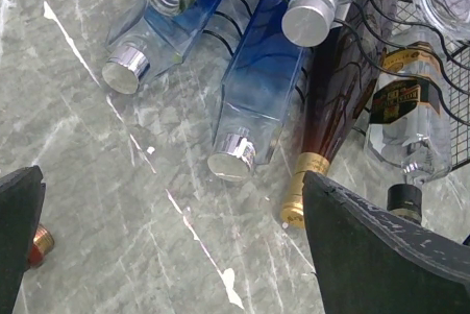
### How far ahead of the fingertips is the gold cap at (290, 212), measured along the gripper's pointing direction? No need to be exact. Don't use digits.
Eleven centimetres.

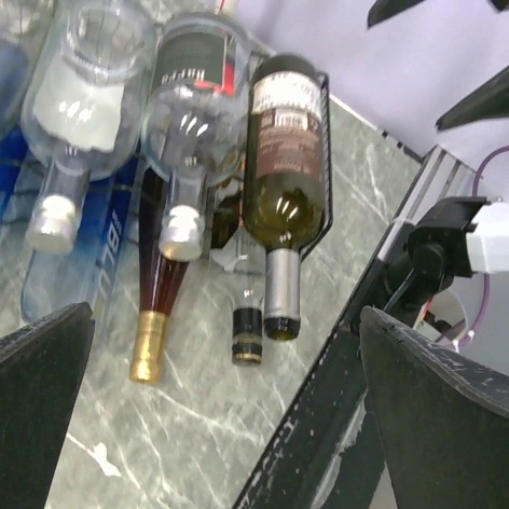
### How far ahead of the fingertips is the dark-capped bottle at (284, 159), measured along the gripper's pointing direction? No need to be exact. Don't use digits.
Twenty-four centimetres.

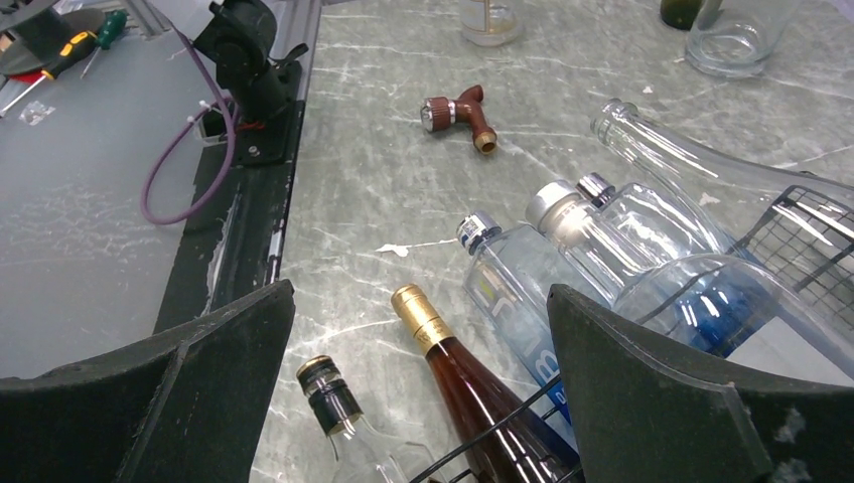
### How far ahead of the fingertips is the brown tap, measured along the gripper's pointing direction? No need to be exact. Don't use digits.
Thirty-six centimetres.

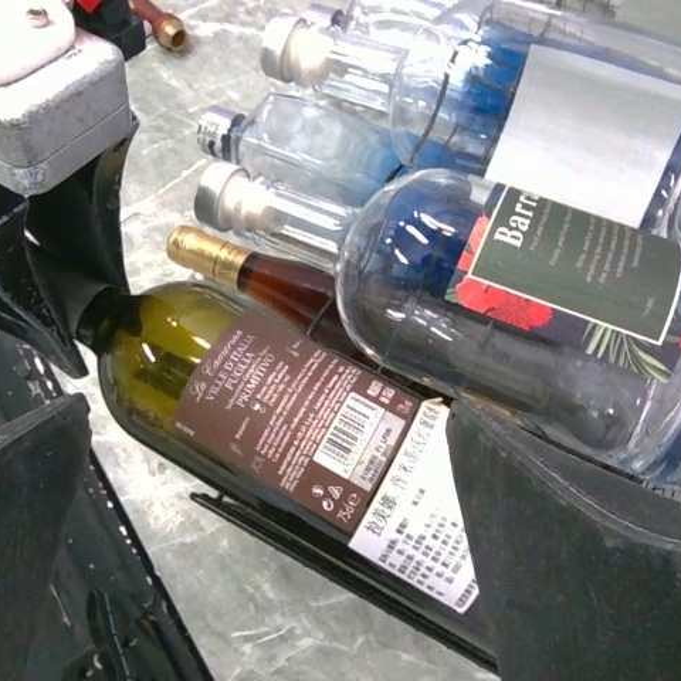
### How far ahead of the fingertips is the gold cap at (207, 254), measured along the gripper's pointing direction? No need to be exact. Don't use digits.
Twenty-three centimetres.

